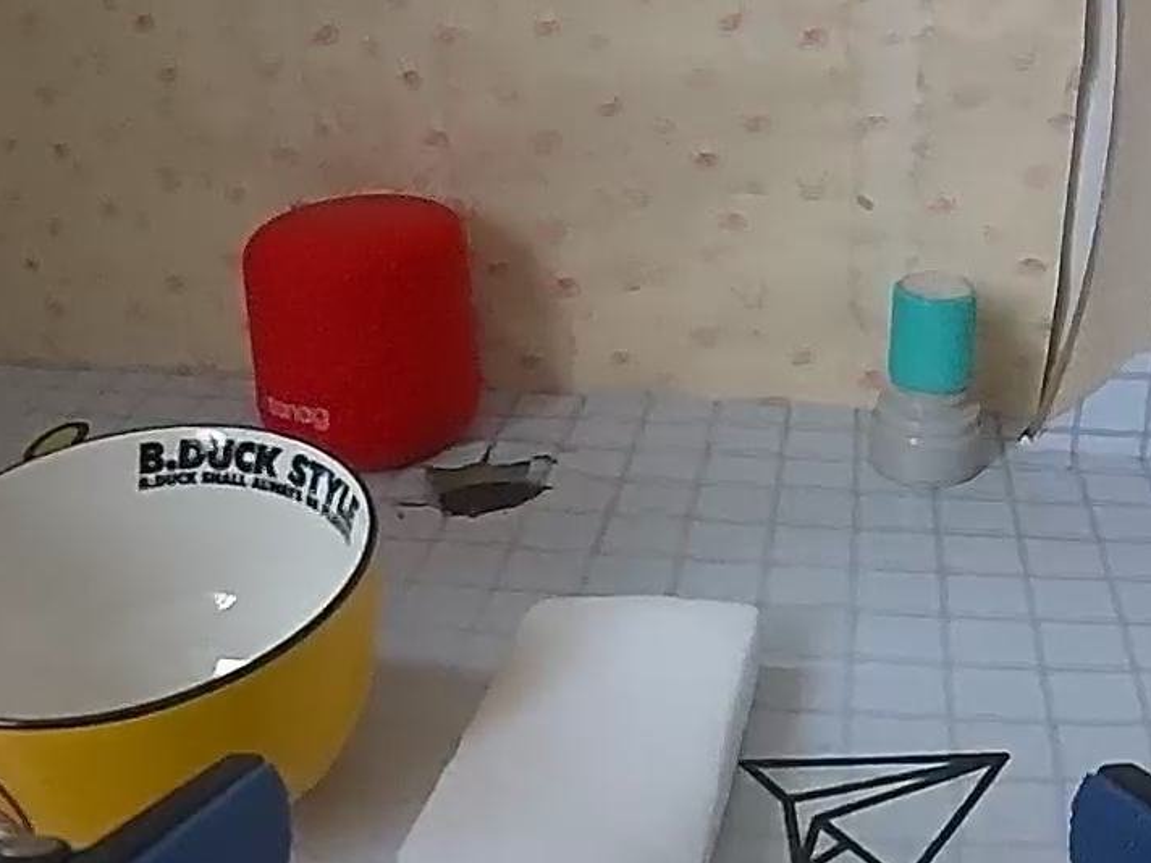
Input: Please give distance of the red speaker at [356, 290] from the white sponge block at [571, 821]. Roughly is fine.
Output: 0.20 m
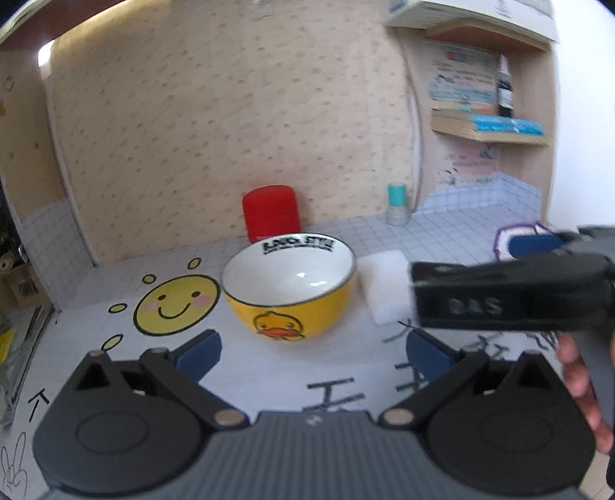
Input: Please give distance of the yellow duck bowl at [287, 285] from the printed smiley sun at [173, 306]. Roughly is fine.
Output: 0.15 m
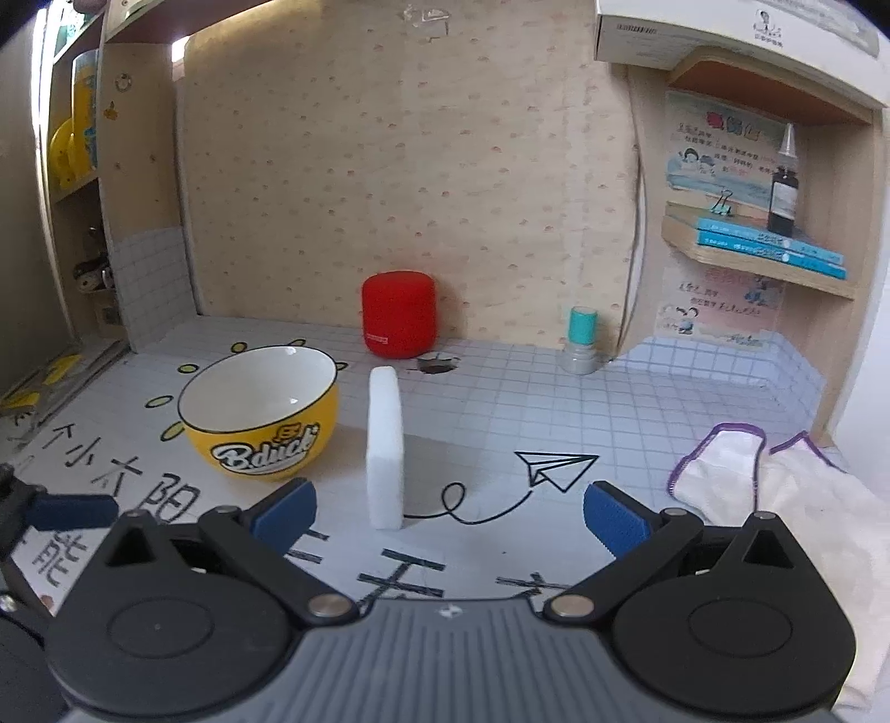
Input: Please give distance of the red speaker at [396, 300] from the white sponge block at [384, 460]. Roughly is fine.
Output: 0.23 m
